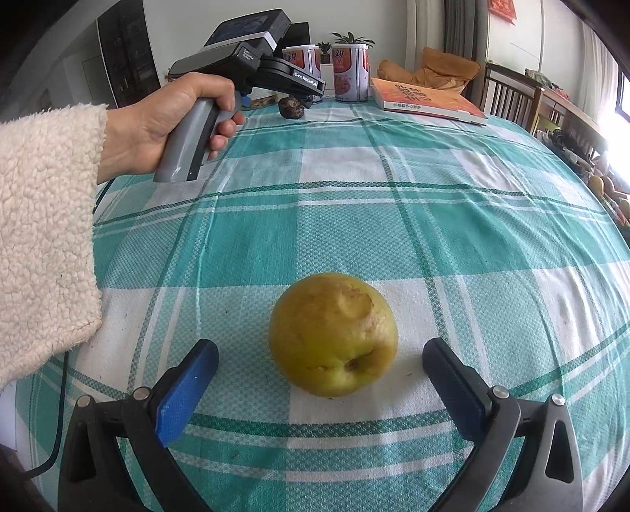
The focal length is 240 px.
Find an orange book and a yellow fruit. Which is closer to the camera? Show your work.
Orange book: pixel (397, 97), depth ≈ 31.5 cm
Yellow fruit: pixel (333, 333), depth ≈ 7.3 cm
Comparison: 7.3 < 31.5
Answer: yellow fruit
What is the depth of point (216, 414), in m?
0.09
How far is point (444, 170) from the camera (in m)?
0.20
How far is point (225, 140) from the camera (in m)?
0.18
